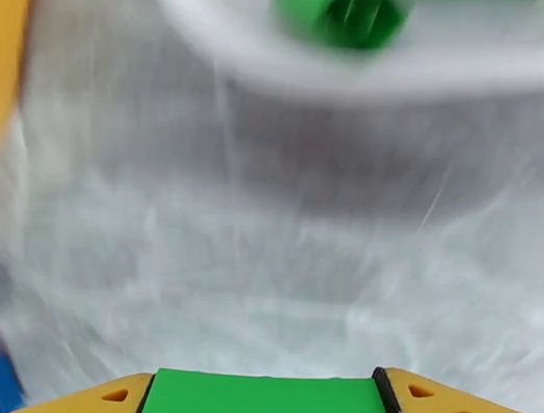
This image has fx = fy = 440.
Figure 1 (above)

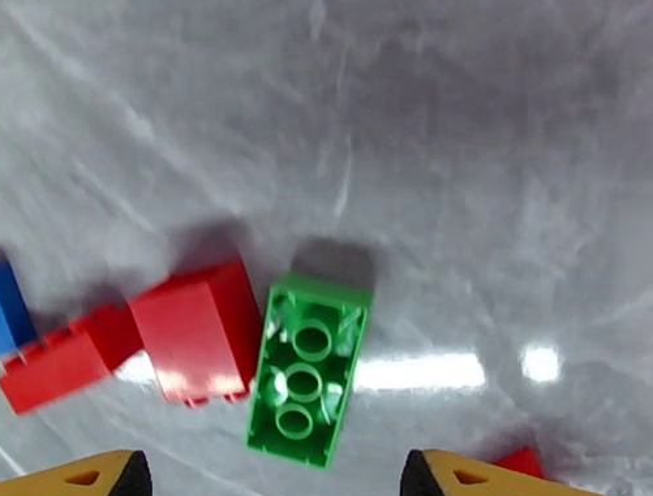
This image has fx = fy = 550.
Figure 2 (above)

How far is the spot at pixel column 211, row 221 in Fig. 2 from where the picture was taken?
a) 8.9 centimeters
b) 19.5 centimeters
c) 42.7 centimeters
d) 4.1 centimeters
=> b) 19.5 centimeters
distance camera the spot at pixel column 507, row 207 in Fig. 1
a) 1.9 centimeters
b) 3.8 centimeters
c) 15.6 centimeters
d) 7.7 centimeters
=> c) 15.6 centimeters
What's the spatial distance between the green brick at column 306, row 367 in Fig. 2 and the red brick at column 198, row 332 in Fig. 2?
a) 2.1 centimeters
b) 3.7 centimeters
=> b) 3.7 centimeters
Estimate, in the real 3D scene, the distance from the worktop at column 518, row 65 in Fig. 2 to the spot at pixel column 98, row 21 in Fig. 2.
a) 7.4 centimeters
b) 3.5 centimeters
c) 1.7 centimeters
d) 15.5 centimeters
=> d) 15.5 centimeters
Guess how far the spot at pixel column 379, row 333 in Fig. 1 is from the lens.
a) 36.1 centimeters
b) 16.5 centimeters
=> b) 16.5 centimeters
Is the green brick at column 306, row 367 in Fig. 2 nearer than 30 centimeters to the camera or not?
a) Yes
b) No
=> a) Yes
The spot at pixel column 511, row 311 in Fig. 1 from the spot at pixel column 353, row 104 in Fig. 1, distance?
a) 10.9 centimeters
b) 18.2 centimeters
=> a) 10.9 centimeters
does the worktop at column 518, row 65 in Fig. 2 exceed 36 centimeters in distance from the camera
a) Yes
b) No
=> b) No
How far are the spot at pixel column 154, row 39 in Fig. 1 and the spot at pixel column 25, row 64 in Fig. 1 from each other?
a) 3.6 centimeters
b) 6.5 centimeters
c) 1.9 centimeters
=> b) 6.5 centimeters
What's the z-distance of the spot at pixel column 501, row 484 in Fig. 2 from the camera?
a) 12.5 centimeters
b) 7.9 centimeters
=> b) 7.9 centimeters
